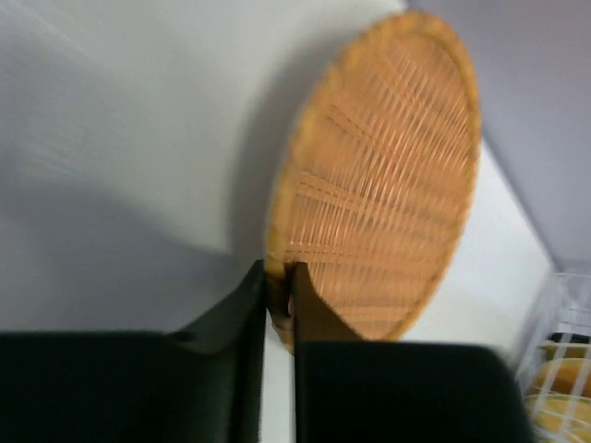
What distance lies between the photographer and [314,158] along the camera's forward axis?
0.476 ft

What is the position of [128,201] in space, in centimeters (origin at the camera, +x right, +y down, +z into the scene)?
(-5.3, -0.7, 11.5)

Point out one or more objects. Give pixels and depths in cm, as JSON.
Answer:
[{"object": "plate", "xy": [379, 185], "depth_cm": 18.0}]

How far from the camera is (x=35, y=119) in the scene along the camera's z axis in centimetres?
9.5

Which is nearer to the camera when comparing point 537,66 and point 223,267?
point 223,267

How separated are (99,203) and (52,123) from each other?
0.082 feet

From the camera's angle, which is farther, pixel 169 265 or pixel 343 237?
pixel 343 237

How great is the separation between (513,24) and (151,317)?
22.5cm

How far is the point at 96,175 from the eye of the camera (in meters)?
0.107

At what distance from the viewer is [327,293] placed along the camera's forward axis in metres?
0.171

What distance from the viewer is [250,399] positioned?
64mm

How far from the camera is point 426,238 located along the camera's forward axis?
8.78 inches

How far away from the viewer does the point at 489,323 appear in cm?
38.9

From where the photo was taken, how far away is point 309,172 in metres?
0.146

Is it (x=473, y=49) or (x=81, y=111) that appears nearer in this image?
(x=81, y=111)

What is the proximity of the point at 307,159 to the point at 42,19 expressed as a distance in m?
0.090

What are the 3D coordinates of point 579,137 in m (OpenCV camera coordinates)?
(0.206, -0.062, 0.258)

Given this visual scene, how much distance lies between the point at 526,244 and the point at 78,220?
0.468 m
